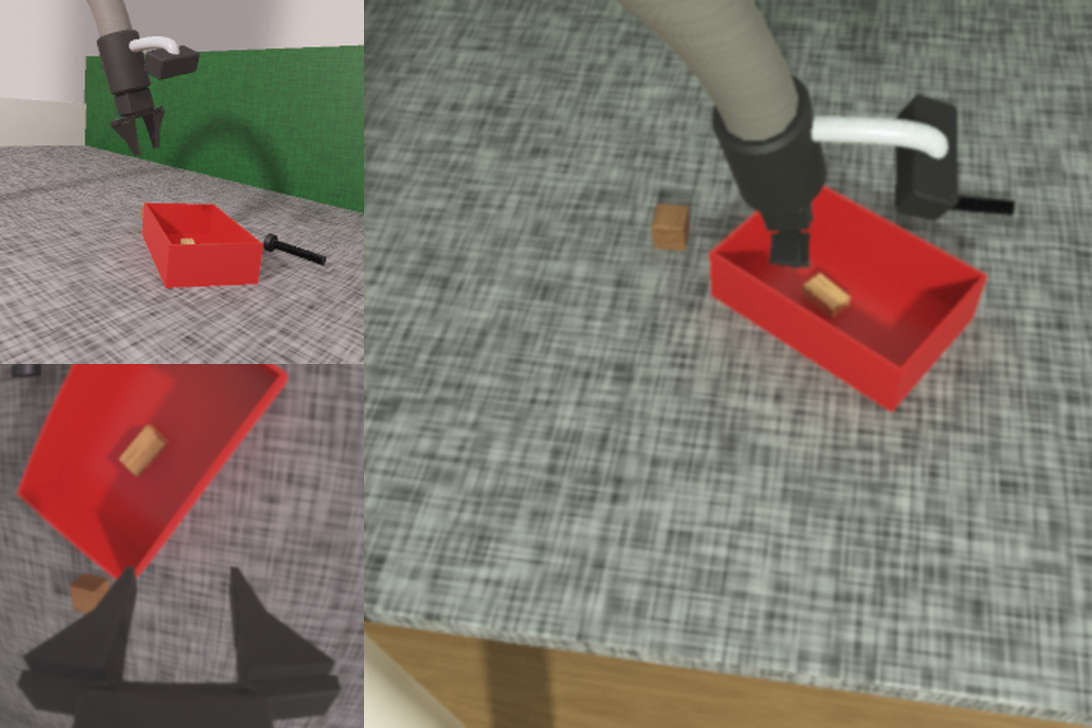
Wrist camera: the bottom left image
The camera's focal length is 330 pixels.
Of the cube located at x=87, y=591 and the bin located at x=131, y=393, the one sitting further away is the cube.
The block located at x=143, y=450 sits 26 centimetres from the camera.
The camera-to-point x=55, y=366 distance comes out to 27 centimetres.
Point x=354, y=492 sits 24 centimetres from the camera.
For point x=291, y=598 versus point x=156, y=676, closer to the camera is point x=291, y=598.
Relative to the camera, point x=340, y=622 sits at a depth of 29 centimetres.
